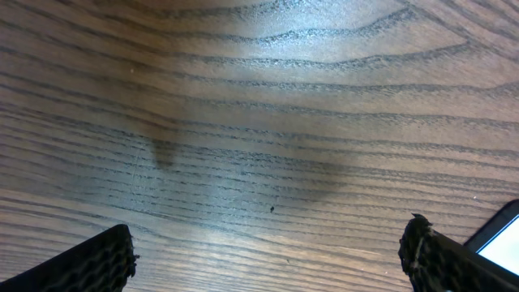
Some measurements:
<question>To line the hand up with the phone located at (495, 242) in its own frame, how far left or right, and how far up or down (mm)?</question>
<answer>right 145 millimeters and down 51 millimeters</answer>
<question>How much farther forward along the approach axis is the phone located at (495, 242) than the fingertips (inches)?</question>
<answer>1.9 inches</answer>
